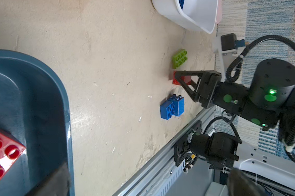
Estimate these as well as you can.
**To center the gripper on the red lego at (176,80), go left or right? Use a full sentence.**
Relative to my fingers, the red lego at (176,80) is on my right.

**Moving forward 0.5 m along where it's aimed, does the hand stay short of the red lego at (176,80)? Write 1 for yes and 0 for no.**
0

